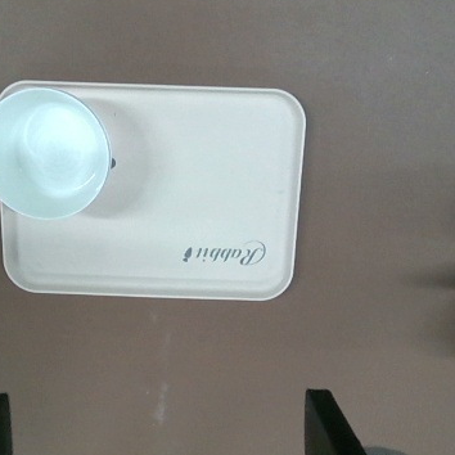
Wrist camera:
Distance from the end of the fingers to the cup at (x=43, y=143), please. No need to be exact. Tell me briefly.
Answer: About 38 centimeters.
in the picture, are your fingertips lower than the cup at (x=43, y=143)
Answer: Yes.
